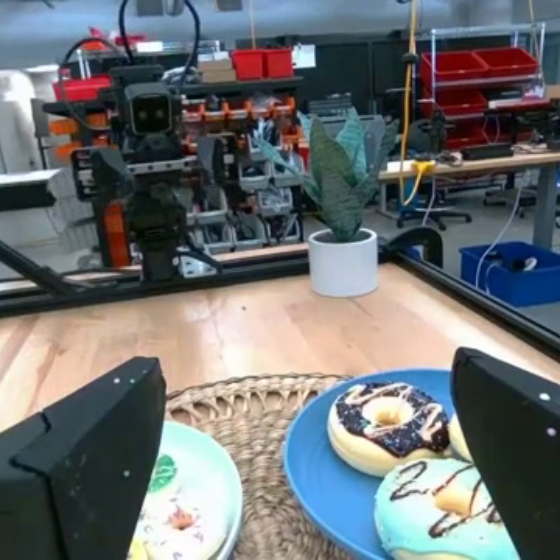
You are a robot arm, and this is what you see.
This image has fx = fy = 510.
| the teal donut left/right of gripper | Right. |
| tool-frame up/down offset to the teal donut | 0.143 metres down. |
